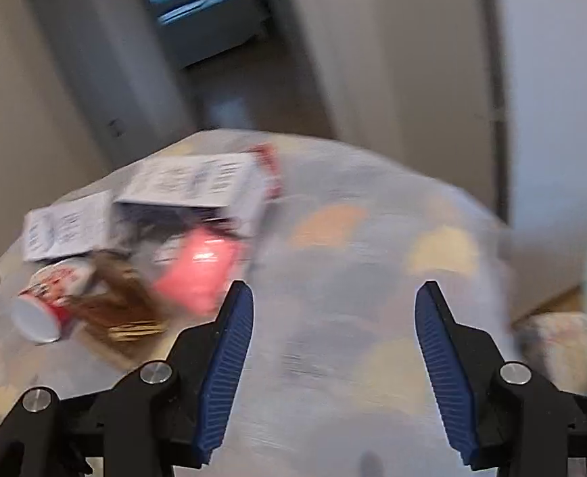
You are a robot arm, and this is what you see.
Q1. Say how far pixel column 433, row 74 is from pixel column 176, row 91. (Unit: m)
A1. 1.884

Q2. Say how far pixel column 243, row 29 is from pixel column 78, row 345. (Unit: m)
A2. 3.683

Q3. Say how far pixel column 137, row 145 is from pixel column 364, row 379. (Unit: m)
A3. 2.512

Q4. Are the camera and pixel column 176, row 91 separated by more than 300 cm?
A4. Nope

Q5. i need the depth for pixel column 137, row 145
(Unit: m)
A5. 2.427

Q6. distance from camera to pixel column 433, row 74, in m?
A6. 0.739

